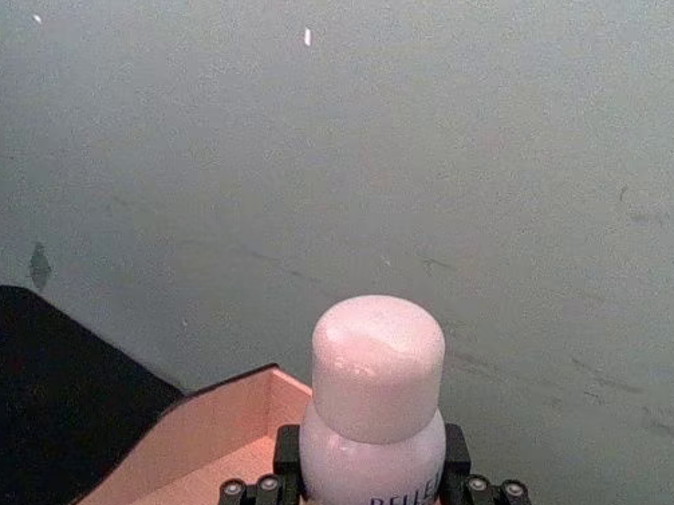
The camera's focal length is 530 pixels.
I'd like to know how much farther the spot at (196, 253) is than the spot at (198, 497) from where the camera is. Report lengths in centimetres.

21.5 centimetres.

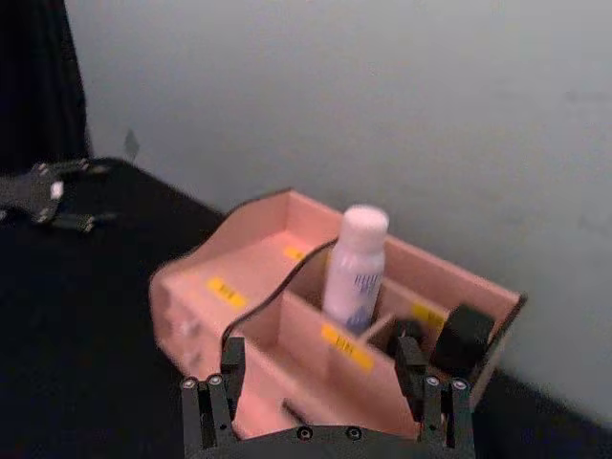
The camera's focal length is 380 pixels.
I'd like to know how much farther the spot at (494, 247) is than the spot at (149, 430) from where the camera is. Report lengths in centimetres.

7.6 centimetres.

